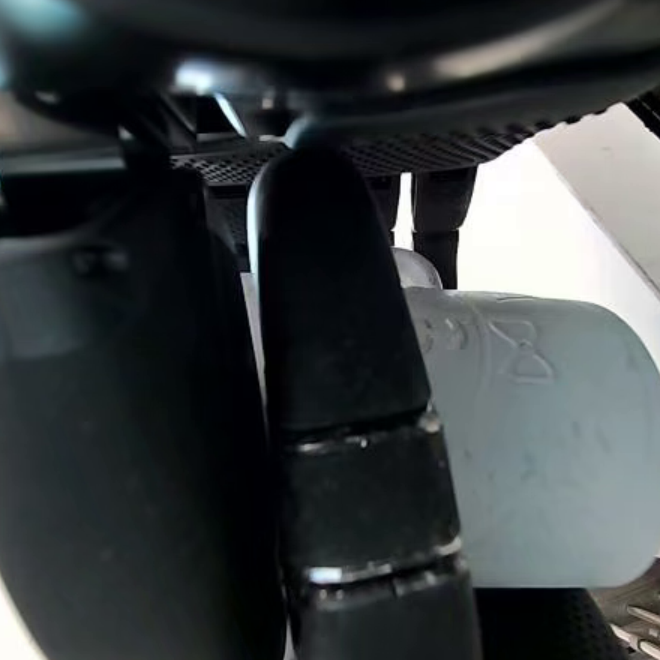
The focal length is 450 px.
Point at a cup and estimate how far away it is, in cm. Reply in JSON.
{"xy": [546, 444], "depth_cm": 7.3}
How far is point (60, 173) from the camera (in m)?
0.047
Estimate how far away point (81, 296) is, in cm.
4.2
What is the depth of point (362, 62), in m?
0.047
